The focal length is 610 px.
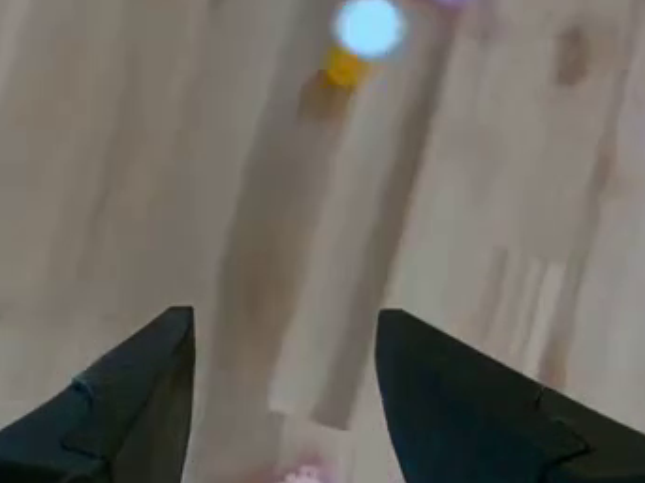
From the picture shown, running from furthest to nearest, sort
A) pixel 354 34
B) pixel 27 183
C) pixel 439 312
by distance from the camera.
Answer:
1. pixel 439 312
2. pixel 27 183
3. pixel 354 34

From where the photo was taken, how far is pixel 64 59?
0.306m

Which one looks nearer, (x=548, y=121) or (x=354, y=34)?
(x=354, y=34)

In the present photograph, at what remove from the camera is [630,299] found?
1.146ft

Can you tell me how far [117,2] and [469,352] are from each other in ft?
0.963

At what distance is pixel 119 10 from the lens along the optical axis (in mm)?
312

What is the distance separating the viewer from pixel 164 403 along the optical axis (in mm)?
73

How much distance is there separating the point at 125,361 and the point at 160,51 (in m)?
0.271

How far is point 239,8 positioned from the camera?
322 millimetres

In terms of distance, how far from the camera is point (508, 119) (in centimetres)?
34.3

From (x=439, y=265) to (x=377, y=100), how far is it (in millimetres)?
94

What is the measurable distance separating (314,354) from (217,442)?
6.8cm

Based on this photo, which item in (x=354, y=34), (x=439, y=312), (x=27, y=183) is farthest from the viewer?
(x=439, y=312)

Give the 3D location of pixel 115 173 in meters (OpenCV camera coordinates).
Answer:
(-0.109, -0.036, 0.308)

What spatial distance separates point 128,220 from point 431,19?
0.642 ft

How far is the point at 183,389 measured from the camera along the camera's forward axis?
0.287ft

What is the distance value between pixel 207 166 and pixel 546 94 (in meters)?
0.188

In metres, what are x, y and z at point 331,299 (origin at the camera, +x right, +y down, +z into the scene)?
(0.004, 0.030, 0.323)

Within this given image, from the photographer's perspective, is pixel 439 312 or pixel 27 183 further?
pixel 439 312

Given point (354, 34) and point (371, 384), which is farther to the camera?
point (371, 384)

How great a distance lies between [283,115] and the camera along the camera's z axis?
323 millimetres

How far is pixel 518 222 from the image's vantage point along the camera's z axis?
0.341m

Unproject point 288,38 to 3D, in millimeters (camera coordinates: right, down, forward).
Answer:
(-19, -109, 326)
